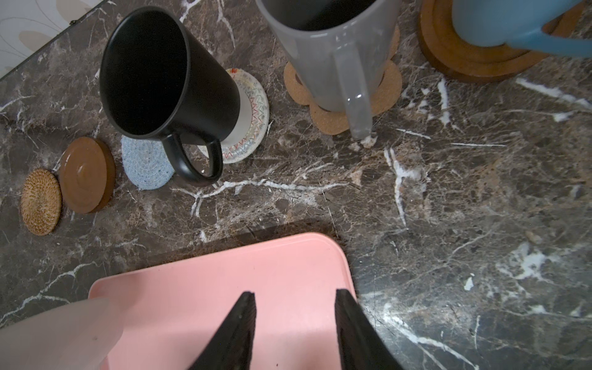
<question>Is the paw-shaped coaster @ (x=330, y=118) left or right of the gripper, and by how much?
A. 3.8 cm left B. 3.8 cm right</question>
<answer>B.</answer>
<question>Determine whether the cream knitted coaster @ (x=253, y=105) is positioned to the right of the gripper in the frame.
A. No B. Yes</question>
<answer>A.</answer>
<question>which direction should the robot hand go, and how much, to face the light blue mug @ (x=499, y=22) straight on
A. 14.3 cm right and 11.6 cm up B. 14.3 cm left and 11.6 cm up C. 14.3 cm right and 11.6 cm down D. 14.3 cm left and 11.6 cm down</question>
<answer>A.</answer>
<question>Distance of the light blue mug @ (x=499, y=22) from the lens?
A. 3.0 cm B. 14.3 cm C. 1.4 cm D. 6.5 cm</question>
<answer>B.</answer>
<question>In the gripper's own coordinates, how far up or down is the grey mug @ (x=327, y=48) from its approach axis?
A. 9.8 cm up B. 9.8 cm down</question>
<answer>A.</answer>
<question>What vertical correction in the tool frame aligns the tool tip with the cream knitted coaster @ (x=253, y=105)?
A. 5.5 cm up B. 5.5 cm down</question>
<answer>A.</answer>
